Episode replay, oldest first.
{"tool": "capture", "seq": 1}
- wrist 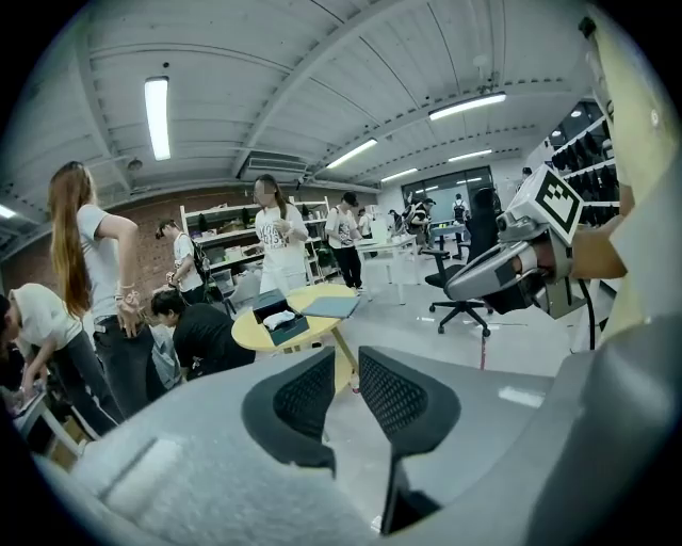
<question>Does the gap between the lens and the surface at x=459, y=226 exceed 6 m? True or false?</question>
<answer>false</answer>
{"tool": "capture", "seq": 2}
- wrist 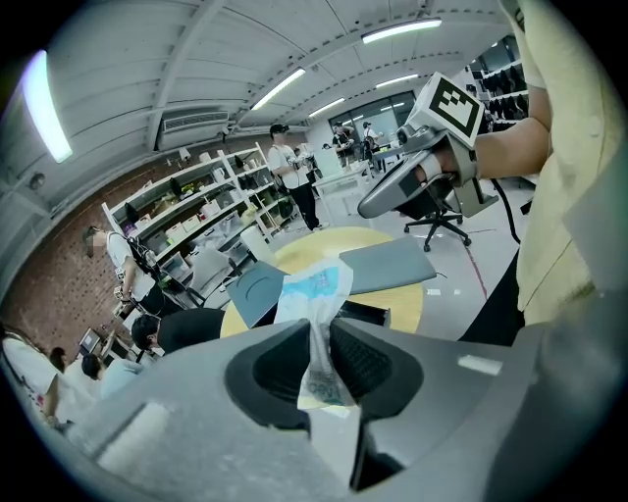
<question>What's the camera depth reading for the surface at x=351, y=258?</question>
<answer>0.41 m</answer>
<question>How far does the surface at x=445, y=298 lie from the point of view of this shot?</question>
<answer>0.81 m</answer>
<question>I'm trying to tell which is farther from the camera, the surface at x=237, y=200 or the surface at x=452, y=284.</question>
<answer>the surface at x=237, y=200</answer>
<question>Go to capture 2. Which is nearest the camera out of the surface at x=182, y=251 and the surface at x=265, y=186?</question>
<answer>the surface at x=182, y=251</answer>
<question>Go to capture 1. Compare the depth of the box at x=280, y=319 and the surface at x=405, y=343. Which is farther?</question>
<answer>the surface at x=405, y=343</answer>
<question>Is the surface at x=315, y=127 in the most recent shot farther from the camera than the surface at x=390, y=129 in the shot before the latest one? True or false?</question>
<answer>true</answer>
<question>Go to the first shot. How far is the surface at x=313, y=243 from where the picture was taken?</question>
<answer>3.58 m</answer>
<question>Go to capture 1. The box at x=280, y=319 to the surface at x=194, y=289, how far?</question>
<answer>1.70 m</answer>
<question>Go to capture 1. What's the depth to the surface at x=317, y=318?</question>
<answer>0.59 m</answer>
